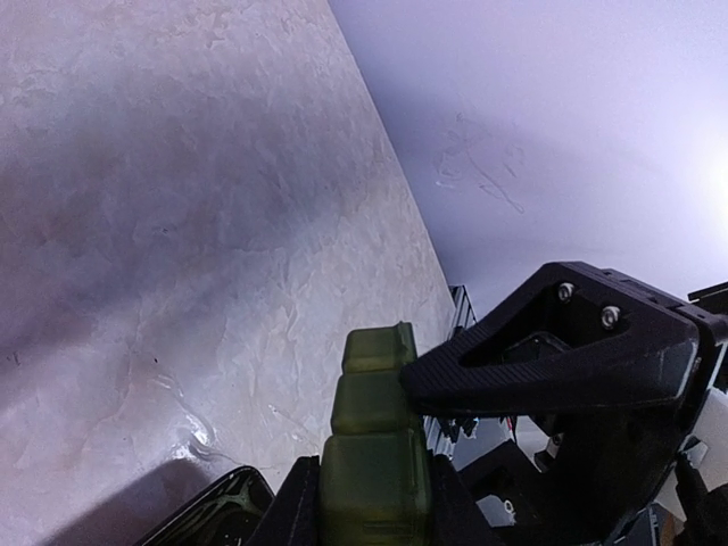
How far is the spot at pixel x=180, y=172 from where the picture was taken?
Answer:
22.1 centimetres.
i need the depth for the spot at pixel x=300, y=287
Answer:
30.4 centimetres.
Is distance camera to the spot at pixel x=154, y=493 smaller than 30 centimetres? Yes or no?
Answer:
Yes.
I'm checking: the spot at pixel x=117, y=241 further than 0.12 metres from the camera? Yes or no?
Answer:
Yes.
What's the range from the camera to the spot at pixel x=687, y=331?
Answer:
8.4 centimetres.
